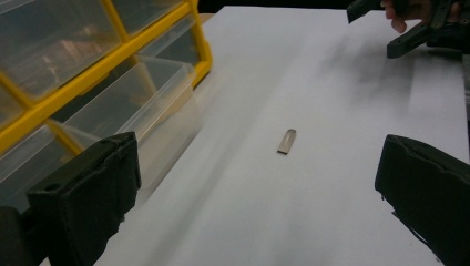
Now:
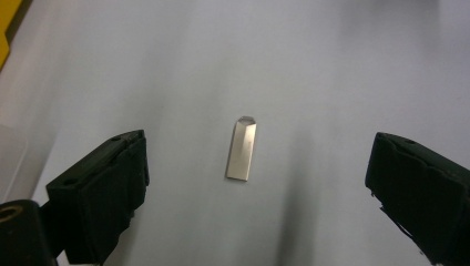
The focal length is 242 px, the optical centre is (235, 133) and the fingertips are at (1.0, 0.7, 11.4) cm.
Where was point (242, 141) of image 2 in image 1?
[288, 138]
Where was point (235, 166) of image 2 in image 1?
[283, 147]
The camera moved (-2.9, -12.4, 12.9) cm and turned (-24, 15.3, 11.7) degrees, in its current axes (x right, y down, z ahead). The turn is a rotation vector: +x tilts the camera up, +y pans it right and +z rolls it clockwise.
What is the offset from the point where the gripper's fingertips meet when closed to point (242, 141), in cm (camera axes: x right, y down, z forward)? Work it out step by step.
Match in image 1: (288, 138)
Lens distortion: small
Without the rotation = (288, 138) rotated by (24, -15.3, -11.7) degrees = (213, 27)
Disparity in y = 27 - 141 = -114 px
Pixels from centre = 27 - 133 = -106 px
Depth = (focal length * move down - pixels from centre * move ahead) / disparity = (242 * (-12.4) - (-106) * 12.9) / (-114) = (-3000.8 - (-1367.4)) / (-114) = -1633.4 / (-114) = 14.3 cm
Right of the camera = (x - centre x) * depth / focal length = (242 - 235) * 14.3 / 242 = 0.4 cm
Down from the camera = (y - centre y) * depth / focal length = (141 - 133) * 14.3 / 242 = 0.5 cm
Offset = (right, down, depth) - fingertips = (0.4, 0.5, 14.3) - (1.0, 0.7, 11.4) = (-0.6, -0.2, 2.9) cm
Between the fingers? no
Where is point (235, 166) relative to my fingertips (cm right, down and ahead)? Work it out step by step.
Match in image 1: (283, 147)
Lens distortion: small
Without the rotation = (283, 147) rotated by (24, -15.3, -11.7) degrees = (209, 38)
Disparity in y = 38 - 166 = -128 px
Pixels from centre = 38 - 133 = -95 px
Depth = (focal length * move down - pixels from centre * move ahead) / disparity = (242 * (-12.4) - (-95) * 12.9) / (-128) = (-3000.8 - (-1225.5)) / (-128) = -1775.3 / (-128) = 13.9 cm
Right of the camera = (x - centre x) * depth / focal length = (235 - 235) * 13.9 / 242 = 0.0 cm
Down from the camera = (y - centre y) * depth / focal length = (166 - 133) * 13.9 / 242 = 1.9 cm
Offset = (right, down, depth) - fingertips = (0.0, 1.9, 13.9) - (1.0, 0.7, 11.4) = (-1.0, 1.2, 2.5) cm
Between the fingers? no
